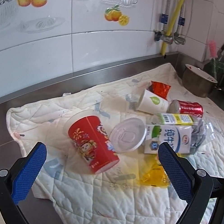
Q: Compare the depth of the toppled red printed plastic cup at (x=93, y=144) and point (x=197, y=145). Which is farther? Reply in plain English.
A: Of the two, the toppled red printed plastic cup at (x=93, y=144) and point (x=197, y=145), the farther is point (x=197, y=145).
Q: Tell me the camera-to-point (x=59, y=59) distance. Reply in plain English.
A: Along the camera's viewing axis, point (x=59, y=59) is 30.5 cm out.
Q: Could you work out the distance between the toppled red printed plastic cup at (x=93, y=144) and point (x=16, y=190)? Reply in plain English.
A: The straight-line distance between the toppled red printed plastic cup at (x=93, y=144) and point (x=16, y=190) is 19.5 cm.
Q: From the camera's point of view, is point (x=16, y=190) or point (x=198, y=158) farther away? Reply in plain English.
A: Between point (x=16, y=190) and point (x=198, y=158), the one that lies farther from the camera is point (x=198, y=158).
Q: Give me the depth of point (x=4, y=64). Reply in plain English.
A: Point (x=4, y=64) sits 21.5 cm from the camera.
